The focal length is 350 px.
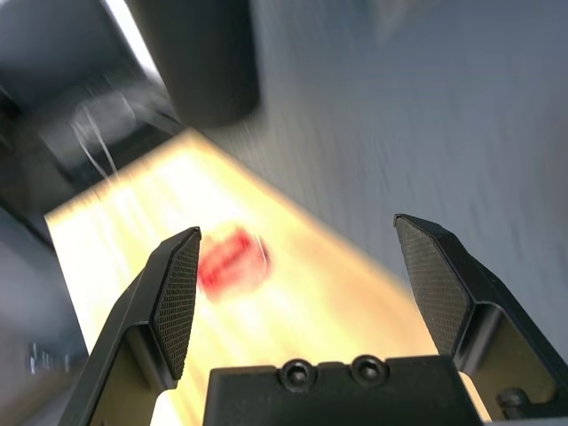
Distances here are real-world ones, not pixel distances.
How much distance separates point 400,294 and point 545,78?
239mm

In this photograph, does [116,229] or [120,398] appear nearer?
[120,398]

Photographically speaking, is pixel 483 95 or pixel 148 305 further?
pixel 483 95

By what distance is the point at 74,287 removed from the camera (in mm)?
437

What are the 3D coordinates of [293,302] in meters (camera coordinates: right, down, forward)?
(0.014, 0.095, 0.370)

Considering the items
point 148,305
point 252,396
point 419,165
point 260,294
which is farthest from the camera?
point 260,294

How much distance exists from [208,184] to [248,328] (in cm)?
24.6

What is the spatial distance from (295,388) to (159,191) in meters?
0.513

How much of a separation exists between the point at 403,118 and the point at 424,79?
36 mm

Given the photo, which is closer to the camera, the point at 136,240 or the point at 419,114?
the point at 419,114

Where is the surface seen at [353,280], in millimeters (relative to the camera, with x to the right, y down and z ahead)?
(79, 73, 373)

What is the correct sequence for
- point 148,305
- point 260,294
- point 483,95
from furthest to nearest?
1. point 260,294
2. point 483,95
3. point 148,305

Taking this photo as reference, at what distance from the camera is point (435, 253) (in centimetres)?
9.7

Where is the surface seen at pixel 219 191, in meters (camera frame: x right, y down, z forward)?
(-0.088, -0.031, 0.511)

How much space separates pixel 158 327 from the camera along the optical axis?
0.082 m

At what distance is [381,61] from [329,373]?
219 millimetres

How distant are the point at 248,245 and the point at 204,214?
0.300ft

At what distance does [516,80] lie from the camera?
0.562 feet

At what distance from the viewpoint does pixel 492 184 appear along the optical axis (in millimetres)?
218

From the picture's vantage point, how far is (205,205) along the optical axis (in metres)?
0.495

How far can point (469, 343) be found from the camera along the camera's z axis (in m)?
0.085

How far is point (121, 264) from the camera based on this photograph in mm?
447

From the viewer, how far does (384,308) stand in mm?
344
